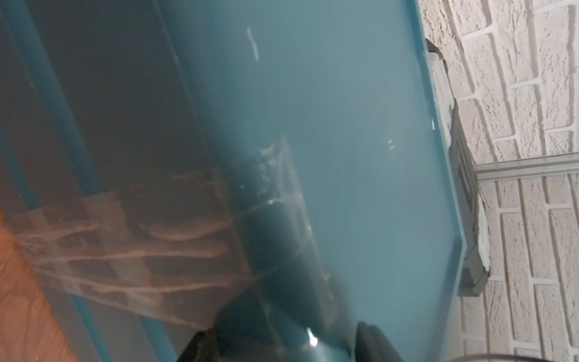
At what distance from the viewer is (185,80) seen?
68 mm

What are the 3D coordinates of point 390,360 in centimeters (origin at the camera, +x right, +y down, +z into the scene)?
(2.4, 3.9, 7.8)

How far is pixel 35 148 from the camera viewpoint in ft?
0.439

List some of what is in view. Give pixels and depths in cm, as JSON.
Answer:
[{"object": "cabinet", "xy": [308, 61], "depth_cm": 9.3}]

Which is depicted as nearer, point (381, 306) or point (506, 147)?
point (381, 306)

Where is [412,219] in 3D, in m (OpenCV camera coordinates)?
(0.059, 0.017, 0.154)

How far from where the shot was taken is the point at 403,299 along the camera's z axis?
13.7 cm

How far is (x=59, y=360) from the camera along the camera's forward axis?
9.12 inches

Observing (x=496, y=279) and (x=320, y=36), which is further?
(x=496, y=279)

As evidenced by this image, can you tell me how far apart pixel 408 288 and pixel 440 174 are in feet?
0.293

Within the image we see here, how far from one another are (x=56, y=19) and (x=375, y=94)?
113 millimetres

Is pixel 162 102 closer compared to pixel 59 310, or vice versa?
pixel 162 102

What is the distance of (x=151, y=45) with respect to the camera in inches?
2.71

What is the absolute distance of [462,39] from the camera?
1.728 ft

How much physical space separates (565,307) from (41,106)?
920 millimetres

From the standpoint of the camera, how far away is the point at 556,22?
1.552ft

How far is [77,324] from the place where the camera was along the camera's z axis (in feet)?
0.652

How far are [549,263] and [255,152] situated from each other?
0.902 meters
